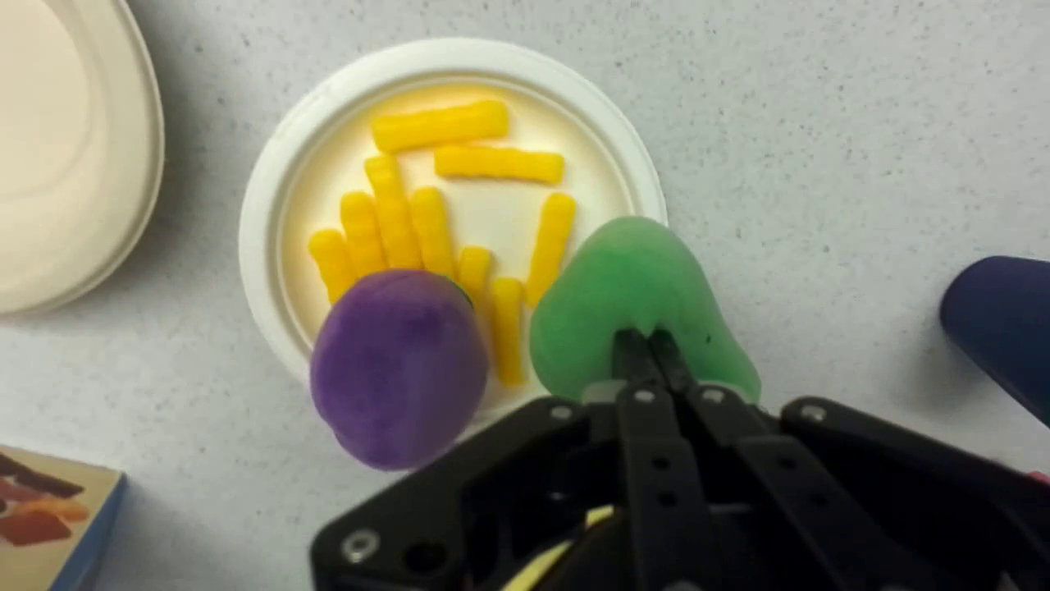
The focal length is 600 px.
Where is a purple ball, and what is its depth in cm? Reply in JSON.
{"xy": [399, 362], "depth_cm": 20.7}
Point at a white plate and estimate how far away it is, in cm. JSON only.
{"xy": [435, 72], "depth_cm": 22.1}
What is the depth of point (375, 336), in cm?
20.6
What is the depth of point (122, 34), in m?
0.18
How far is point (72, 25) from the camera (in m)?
0.21
